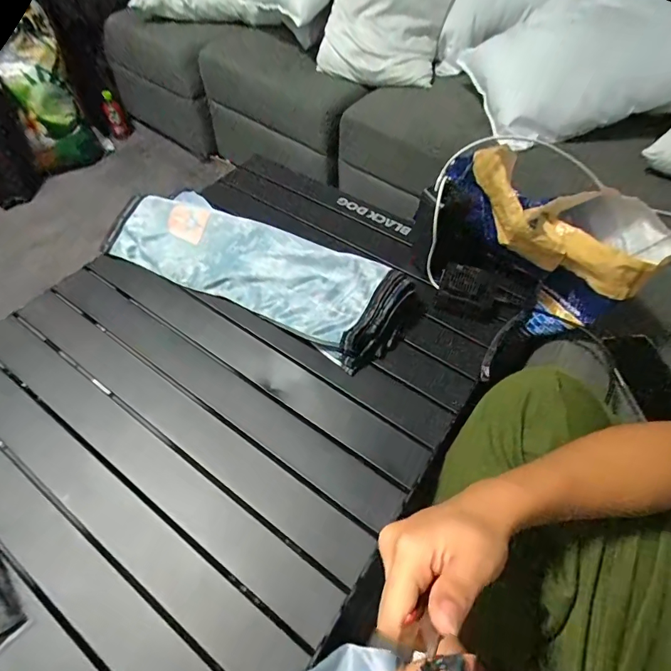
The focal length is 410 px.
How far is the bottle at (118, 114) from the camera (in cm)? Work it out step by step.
Edge pixels: (103, 89), (125, 139)
Real size ≈ 20.8 cm
Size in the image = sqrt((125 - 103)^2 + (139 - 89)^2) = 55 px
Distance = focal length * real size / size in the image = 410 * 20.8 / 55 = 155.1 cm
